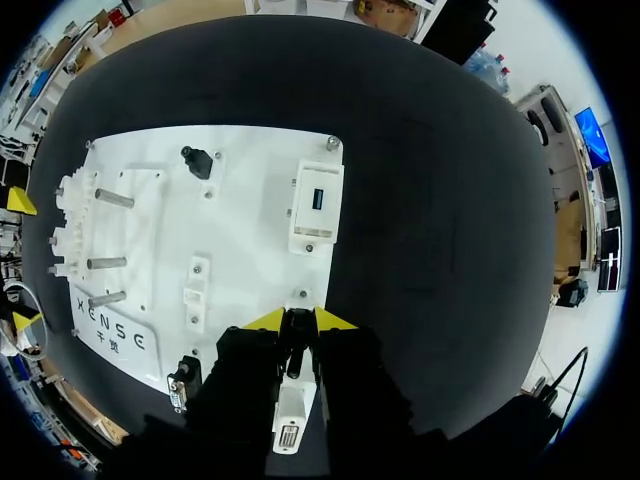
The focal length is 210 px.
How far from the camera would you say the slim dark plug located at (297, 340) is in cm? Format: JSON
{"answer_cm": 8.9}
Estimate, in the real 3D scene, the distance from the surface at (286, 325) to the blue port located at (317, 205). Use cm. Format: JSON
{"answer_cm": 7.0}
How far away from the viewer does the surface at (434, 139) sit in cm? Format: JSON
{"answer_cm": 16.8}
